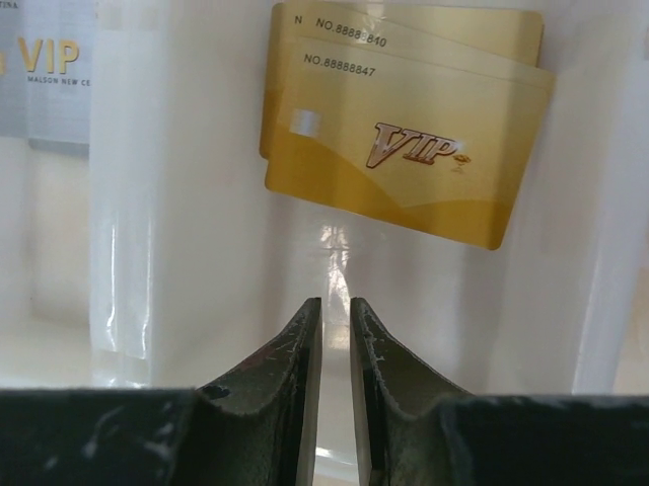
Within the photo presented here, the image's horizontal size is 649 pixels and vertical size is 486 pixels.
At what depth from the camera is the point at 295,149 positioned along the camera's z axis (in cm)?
15.4

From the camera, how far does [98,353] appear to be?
0.400 feet

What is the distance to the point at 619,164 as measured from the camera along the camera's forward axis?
9.1 cm

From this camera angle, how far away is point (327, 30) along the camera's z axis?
14.6 cm

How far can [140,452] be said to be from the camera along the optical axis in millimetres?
31

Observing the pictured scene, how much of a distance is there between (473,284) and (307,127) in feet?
0.289

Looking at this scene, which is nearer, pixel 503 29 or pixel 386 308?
pixel 503 29

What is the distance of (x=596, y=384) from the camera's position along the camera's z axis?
3.97 inches

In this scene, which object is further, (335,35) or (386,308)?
(386,308)

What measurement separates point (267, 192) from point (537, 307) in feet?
0.380

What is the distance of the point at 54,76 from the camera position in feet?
0.562

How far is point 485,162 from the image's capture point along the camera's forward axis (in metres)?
0.142

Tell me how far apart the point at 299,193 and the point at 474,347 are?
94 millimetres

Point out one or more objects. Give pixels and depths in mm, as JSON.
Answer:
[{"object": "white tray", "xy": [130, 203], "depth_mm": 115}]

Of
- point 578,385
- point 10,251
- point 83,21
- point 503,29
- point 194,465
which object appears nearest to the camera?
point 194,465

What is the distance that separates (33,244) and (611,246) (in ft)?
0.787

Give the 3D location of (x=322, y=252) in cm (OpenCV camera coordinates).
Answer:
(0.0, 0.4, 18.4)

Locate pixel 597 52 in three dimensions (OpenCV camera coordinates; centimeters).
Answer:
(9.8, -6.9, 15.1)
